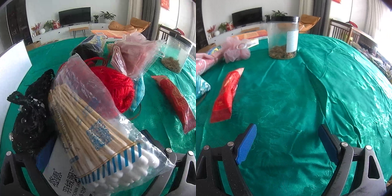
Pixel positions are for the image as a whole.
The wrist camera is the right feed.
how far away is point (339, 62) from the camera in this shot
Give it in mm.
263 mm
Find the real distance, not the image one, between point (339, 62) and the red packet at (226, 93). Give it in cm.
31.2 cm
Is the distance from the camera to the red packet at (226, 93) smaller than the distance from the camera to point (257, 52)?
yes
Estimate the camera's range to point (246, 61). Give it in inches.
8.8 in
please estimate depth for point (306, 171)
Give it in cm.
8.4 cm
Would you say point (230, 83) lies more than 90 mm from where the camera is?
yes
